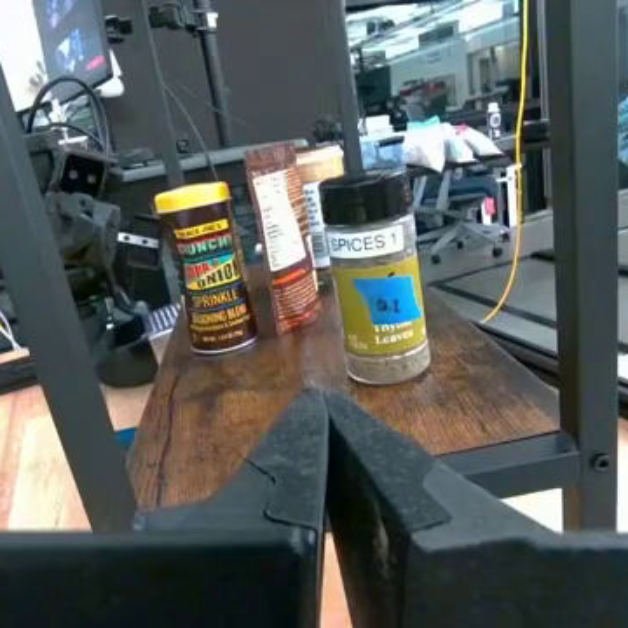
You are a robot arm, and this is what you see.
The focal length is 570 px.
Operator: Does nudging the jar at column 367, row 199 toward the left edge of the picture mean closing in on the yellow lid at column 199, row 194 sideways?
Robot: Yes.
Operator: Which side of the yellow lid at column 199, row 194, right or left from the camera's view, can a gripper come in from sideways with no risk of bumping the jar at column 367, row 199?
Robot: Left.
